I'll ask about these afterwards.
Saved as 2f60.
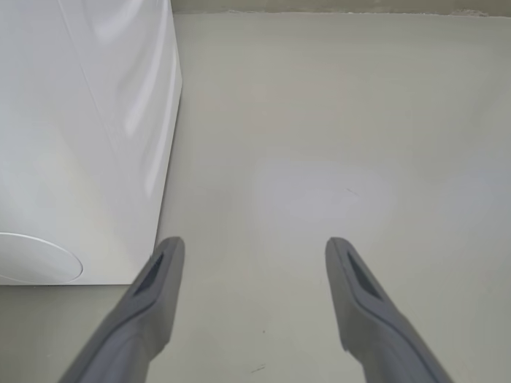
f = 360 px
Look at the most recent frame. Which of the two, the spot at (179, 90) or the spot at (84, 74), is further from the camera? the spot at (179, 90)
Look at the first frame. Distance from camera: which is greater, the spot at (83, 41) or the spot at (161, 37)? the spot at (161, 37)
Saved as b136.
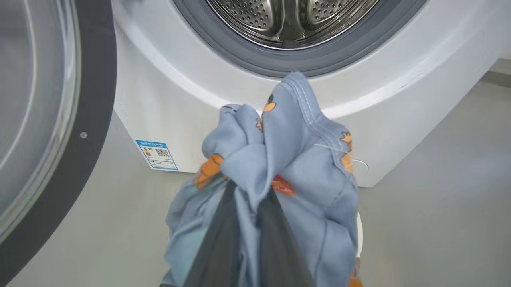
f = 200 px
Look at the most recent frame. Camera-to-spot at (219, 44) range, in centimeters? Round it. about 27 cm
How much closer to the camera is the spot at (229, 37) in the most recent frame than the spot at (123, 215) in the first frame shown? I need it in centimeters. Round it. 7 cm
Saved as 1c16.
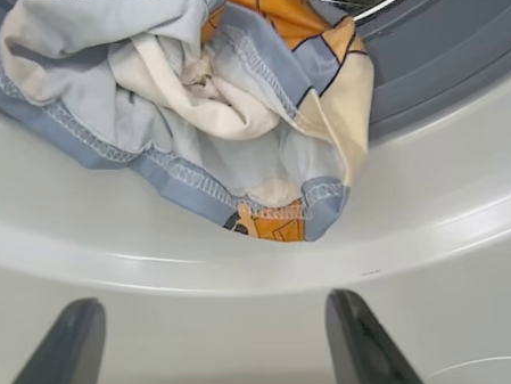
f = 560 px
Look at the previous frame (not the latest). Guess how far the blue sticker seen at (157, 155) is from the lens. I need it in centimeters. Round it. about 44 cm
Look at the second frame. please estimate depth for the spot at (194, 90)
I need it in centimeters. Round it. about 31 cm
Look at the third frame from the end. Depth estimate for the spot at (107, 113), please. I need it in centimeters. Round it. about 28 cm
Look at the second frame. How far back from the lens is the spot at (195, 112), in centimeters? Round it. about 34 cm
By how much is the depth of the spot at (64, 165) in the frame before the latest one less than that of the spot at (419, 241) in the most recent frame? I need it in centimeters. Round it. 10 cm
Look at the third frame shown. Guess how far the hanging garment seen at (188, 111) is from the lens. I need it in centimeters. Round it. about 20 cm
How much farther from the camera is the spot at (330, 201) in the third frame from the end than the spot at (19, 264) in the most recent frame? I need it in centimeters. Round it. 23 cm
